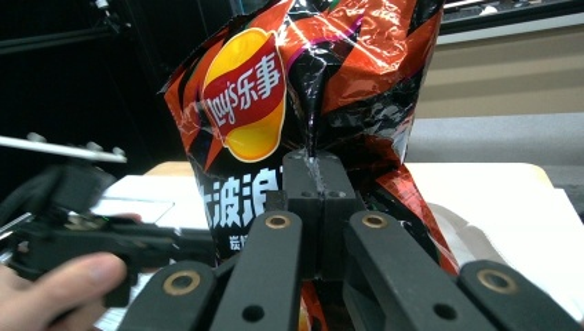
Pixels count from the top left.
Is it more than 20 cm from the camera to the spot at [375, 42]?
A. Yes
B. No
B. No
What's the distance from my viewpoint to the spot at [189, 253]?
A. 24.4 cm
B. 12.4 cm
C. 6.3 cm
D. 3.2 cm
A. 24.4 cm
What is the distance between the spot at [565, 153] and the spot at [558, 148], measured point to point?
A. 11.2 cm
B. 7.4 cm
B. 7.4 cm
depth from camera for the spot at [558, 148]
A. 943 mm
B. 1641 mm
B. 1641 mm
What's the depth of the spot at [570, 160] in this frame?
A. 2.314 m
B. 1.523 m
B. 1.523 m
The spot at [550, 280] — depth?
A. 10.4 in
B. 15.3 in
A. 10.4 in
